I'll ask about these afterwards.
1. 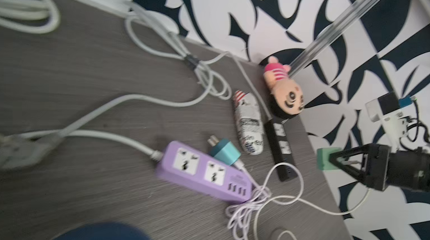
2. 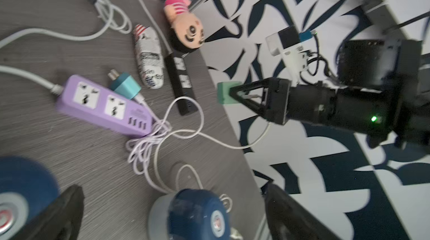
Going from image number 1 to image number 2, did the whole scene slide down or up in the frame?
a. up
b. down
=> a
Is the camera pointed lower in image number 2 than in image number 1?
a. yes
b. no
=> a
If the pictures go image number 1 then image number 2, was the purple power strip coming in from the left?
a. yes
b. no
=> b
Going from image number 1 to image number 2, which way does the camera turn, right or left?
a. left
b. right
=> b
